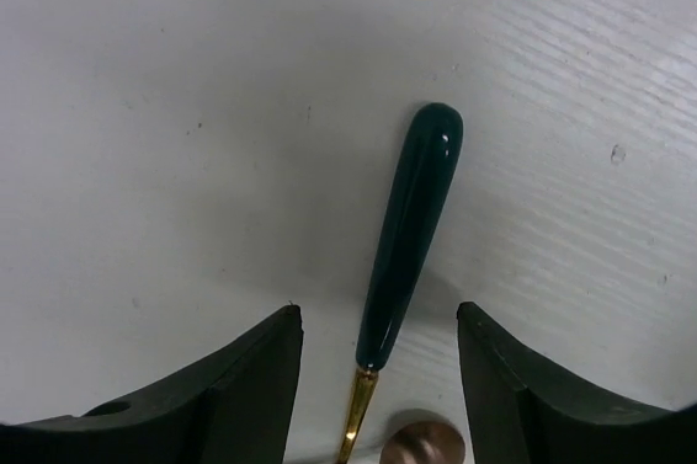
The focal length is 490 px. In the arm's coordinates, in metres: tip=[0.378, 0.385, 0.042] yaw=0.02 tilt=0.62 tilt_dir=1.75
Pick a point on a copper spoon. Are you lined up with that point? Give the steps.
Copper spoon: at (423, 457)
Spot straight below the gripper: (379, 312)
Offset right in the image ≈ 0.012 m
Offset up in the image ≈ -0.056 m
Image right, in the arm's axes = (cos(yaw), sin(yaw)) = (cos(0.02), sin(0.02)) = (1.000, 0.020)
Image up, in the arm's axes = (-sin(yaw), cos(yaw)) = (-0.020, 1.000)
Move = offset right × image right + offset up × image up = 0.012 × (1.000, 0.020) + (-0.056) × (-0.020, 1.000) = (0.013, -0.056) m
New position = tip + move = (0.378, 0.385) + (0.013, -0.056) = (0.391, 0.329) m
Distance to move = √(0.013² + (-0.056)²) = 0.057 m
Lined up (within 0.02 m)? 0.057 ≥ 0.02, so no
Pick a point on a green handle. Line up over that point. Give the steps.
Green handle: at (434, 142)
Spot straight below the gripper: (379, 312)
Offset right in the image ≈ 0.016 m
Offset up in the image ≈ 0.051 m
Image right, in the arm's axes = (cos(yaw), sin(yaw)) = (cos(0.02), sin(0.02)) = (1.000, 0.020)
Image up, in the arm's axes = (-sin(yaw), cos(yaw)) = (-0.020, 1.000)
Move = offset right × image right + offset up × image up = 0.016 × (1.000, 0.020) + 0.051 × (-0.020, 1.000) = (0.015, 0.051) m
New position = tip + move = (0.378, 0.385) + (0.015, 0.051) = (0.393, 0.436) m
Distance to move = √(0.015² + 0.051²) = 0.053 m
Already lined up (within 0.02 m)? 0.053 ≥ 0.02, so no
